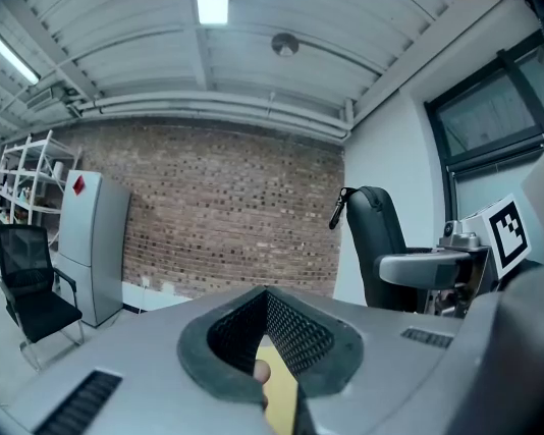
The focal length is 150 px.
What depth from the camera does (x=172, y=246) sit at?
1473 mm

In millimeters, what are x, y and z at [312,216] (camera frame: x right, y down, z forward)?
(479, -11, 1808)

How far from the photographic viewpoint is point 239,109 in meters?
1.400

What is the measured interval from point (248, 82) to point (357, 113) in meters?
1.321

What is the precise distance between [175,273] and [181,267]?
0.343 ft

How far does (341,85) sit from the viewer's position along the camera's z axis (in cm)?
128.6

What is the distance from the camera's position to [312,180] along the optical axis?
183.6 centimetres

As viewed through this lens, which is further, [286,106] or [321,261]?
[321,261]

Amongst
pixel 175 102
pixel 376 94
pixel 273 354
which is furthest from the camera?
pixel 175 102

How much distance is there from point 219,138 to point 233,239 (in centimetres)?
120.6

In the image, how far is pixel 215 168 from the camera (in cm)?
161.0

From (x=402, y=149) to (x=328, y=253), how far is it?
1359mm

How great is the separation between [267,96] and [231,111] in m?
0.542

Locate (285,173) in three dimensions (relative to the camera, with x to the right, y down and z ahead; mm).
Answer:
(165, -517, 1773)

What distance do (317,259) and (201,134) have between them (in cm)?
204.3

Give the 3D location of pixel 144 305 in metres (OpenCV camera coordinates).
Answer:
(-1.465, 1.041, 1.329)

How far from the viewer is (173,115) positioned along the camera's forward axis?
59.52 inches

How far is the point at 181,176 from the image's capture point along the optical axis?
5.011 feet

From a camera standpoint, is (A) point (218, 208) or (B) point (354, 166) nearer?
(A) point (218, 208)

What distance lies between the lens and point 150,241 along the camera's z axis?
141.7 centimetres

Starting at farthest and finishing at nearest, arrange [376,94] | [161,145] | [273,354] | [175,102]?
[161,145], [175,102], [376,94], [273,354]

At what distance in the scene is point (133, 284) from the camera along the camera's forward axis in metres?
1.326
